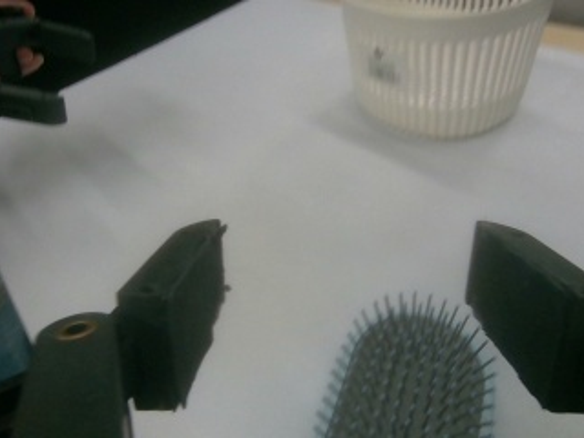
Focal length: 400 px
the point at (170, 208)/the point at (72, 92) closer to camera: the point at (170, 208)
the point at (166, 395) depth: 70 mm
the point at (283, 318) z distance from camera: 233 mm
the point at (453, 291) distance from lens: 222 mm
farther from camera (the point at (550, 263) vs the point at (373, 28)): the point at (373, 28)
